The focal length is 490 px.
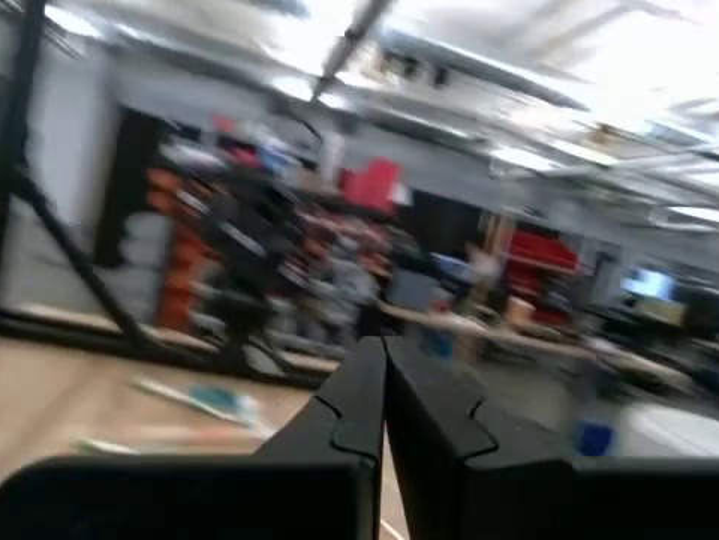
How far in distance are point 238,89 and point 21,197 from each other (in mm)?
4394

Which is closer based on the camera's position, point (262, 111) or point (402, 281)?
point (402, 281)

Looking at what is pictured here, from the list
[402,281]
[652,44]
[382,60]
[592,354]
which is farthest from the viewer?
[382,60]

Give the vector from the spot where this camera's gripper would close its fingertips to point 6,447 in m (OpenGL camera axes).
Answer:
(-0.328, -0.144, -0.310)

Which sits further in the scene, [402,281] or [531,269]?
[531,269]

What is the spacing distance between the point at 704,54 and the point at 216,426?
4.475 metres

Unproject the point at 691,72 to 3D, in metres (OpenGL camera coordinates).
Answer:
(2.566, 1.527, -3.838)

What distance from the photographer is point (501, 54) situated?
4058 millimetres

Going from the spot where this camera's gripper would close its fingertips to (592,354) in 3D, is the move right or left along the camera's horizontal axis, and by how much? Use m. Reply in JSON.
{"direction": "right", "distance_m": 1.234}

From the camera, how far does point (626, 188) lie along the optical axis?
5098 mm

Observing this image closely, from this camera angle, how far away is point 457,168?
5019 millimetres

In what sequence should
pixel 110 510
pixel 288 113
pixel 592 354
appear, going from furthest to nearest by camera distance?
1. pixel 288 113
2. pixel 592 354
3. pixel 110 510

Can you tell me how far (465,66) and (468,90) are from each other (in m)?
0.401

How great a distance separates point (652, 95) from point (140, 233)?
4195mm

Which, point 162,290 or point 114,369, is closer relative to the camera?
point 114,369

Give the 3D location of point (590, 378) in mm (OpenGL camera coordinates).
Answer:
(1430, -673, -3045)

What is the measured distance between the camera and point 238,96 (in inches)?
182.51

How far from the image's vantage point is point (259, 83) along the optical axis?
183.22 inches

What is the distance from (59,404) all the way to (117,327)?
0.183m

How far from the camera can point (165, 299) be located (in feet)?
8.687

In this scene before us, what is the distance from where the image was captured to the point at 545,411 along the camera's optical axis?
3.505 meters

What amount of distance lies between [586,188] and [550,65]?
1.544 metres

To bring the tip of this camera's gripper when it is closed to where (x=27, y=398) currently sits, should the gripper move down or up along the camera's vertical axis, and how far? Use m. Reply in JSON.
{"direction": "down", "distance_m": 0.123}

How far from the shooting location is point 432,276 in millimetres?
2423

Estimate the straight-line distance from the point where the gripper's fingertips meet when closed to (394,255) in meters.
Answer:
2.311

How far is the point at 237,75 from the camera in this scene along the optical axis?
15.117 feet

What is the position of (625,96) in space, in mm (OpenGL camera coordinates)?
(2282, 1489, -4240)
